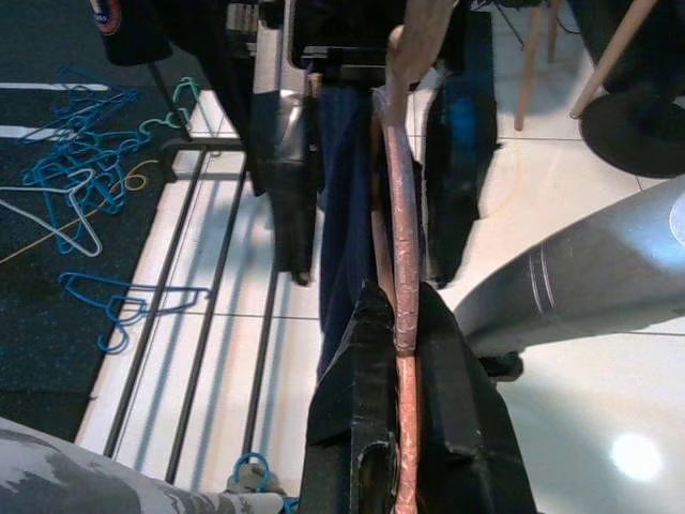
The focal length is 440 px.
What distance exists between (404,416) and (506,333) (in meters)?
0.382

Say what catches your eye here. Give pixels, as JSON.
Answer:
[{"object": "pink hanger", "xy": [406, 269]}]

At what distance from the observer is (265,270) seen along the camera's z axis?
0.966 meters

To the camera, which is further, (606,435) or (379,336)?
(606,435)

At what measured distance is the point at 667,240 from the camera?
27.3 centimetres

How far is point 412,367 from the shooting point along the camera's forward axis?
7.0 cm

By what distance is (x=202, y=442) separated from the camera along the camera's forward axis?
30.09 inches

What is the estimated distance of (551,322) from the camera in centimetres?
35.6

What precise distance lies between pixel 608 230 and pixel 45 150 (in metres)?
1.285

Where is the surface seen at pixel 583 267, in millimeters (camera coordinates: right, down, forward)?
(180, 8, 324)

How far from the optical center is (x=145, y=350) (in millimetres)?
845

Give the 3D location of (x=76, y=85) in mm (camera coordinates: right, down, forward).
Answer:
(-790, -504, 1259)

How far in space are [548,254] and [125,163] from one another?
1073mm

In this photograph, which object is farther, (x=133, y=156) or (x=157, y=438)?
(x=133, y=156)

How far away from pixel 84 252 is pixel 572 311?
0.978 metres

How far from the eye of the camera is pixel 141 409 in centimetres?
78.8

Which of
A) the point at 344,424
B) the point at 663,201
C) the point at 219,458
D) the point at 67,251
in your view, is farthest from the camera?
the point at 67,251

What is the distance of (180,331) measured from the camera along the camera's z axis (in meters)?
0.875
